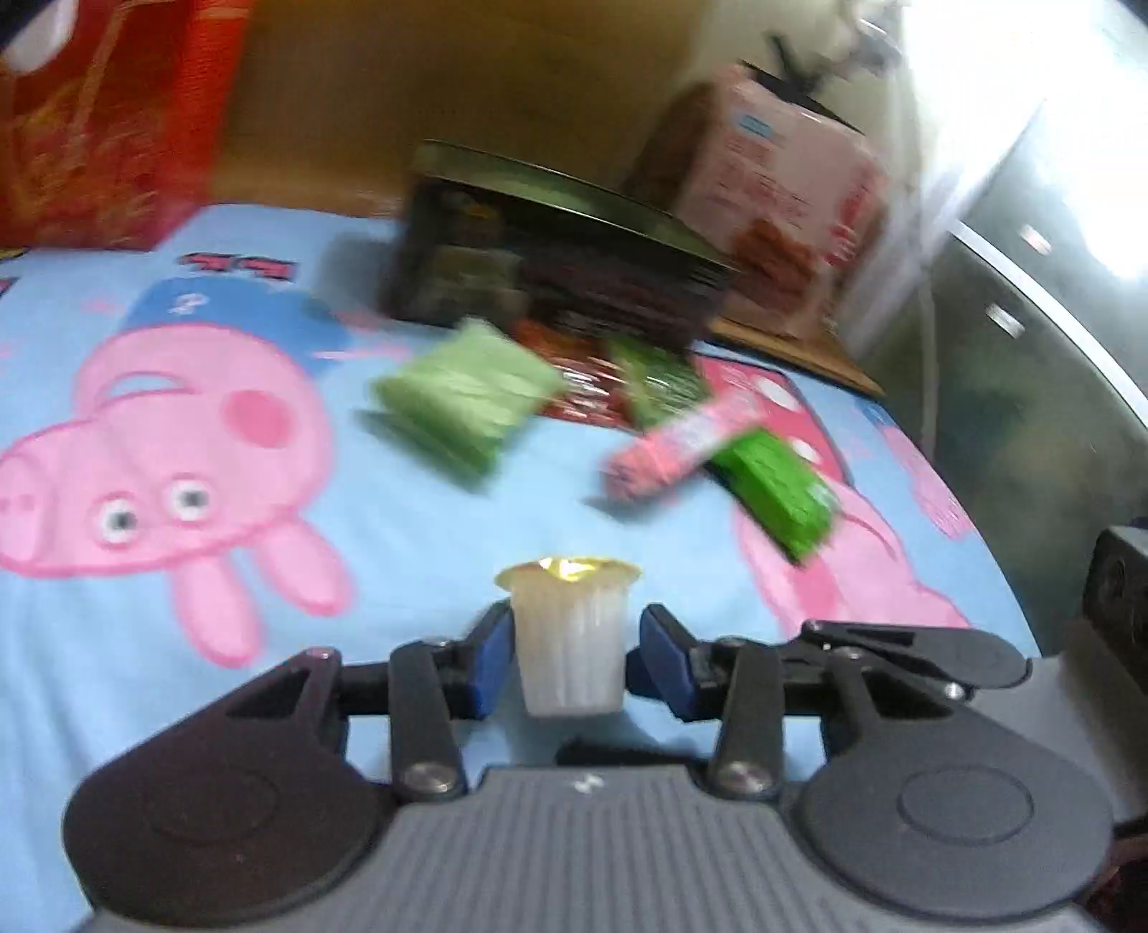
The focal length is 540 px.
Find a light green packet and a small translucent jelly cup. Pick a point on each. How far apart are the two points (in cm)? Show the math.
Light green packet: pixel (467, 401), depth: about 20.9 cm
Small translucent jelly cup: pixel (570, 646), depth: about 13.2 cm
Difference in the image plane: about 8.7 cm
Depth difference = 20.9 - 13.2 = 7.7 cm
Straight-line distance = sqrt(difference in the image plane^2 + depth difference^2) = sqrt(8.7^2 + 7.7^2) = 11.6 cm
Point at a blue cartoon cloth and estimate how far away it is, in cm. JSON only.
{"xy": [402, 545], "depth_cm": 17.4}
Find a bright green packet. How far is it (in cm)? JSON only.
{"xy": [775, 494], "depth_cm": 26.4}
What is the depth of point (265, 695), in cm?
7.5
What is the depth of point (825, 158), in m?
0.40
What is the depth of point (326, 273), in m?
0.27
